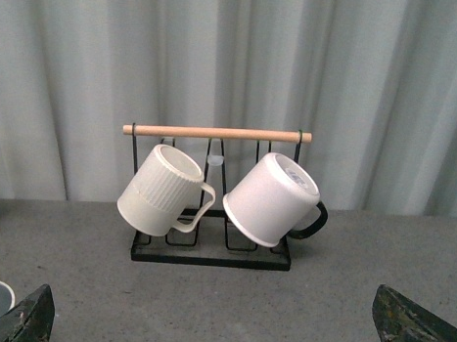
teleop check: sideways distance from claw to the cup near (159, 192) in cm? Tell me briefly.
Something like 2.8 cm to the left.
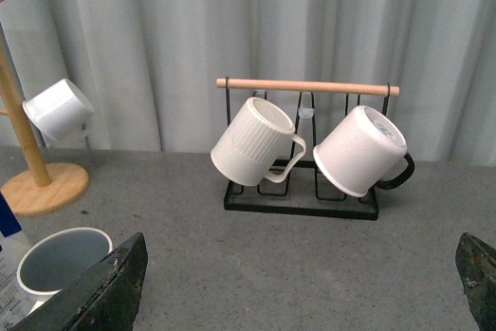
teleop check: sideways distance from claw to the cup near (259, 132) in cm? Tell me briefly.
Something like 1.4 cm to the left.
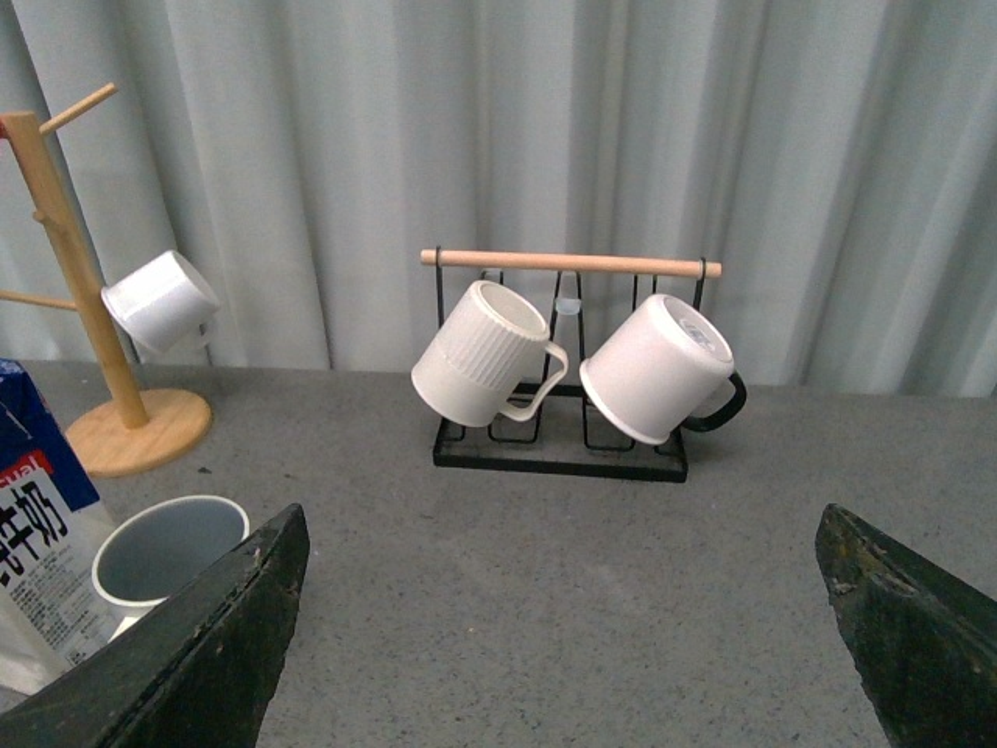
teleop check: sideways distance from claw to the cup near (493, 335) in cm? Tell me briefly.
Something like 1.4 cm to the left.
